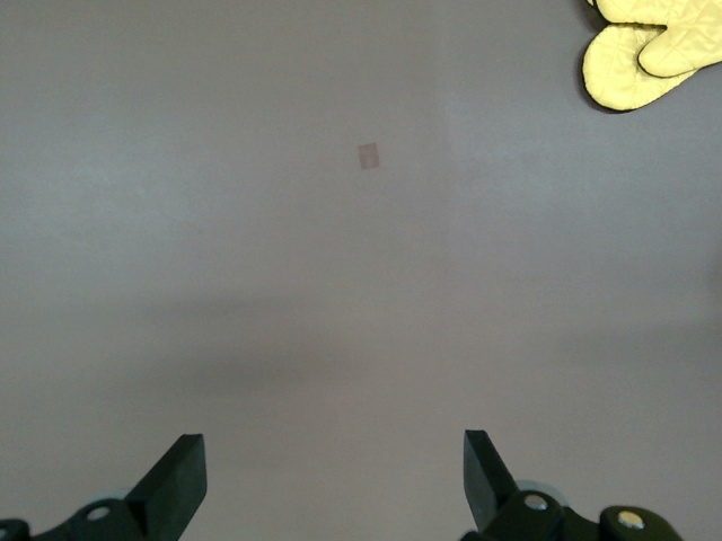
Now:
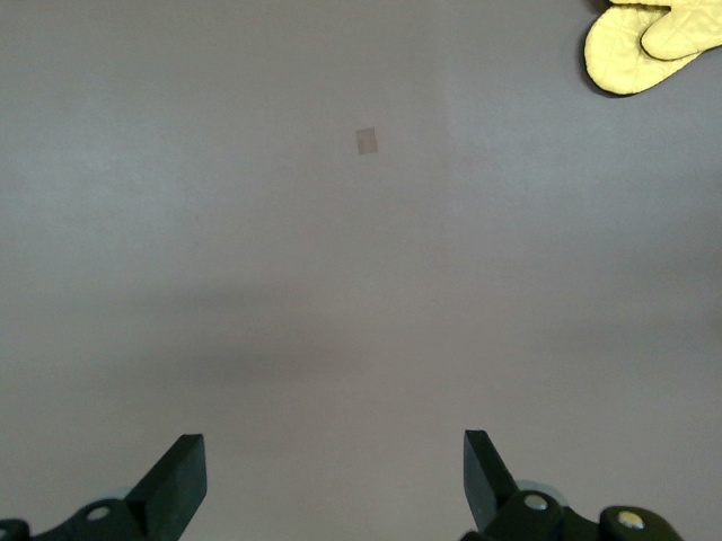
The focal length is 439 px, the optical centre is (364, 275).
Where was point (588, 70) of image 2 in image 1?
[586, 86]
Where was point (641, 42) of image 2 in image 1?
[638, 59]
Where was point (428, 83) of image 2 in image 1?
[429, 100]
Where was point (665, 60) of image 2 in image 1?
[662, 77]
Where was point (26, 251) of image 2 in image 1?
[30, 265]
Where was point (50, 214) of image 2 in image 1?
[54, 228]
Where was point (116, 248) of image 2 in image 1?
[120, 262]
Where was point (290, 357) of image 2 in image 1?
[292, 370]
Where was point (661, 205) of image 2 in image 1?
[661, 219]
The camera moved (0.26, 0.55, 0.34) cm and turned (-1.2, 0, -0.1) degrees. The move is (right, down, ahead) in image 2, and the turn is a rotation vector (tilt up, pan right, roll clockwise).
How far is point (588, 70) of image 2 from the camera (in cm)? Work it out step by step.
Match in image 1: (586, 86)
Lens distortion: small
Without the rotation = (586, 86) rotated by (1.2, 0, 0.1) degrees = (588, 75)
Shift in y = 75 - 70 = 5 px, too small to triangulate
Estimated depth ≈ 49.6 cm
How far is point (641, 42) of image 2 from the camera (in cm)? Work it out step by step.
Match in image 1: (638, 59)
Lens distortion: small
Without the rotation = (638, 59) rotated by (1.2, 0, 0.1) degrees = (641, 48)
Shift in y = 48 - 42 = 6 px, too small to triangulate
Estimated depth ≈ 48.7 cm
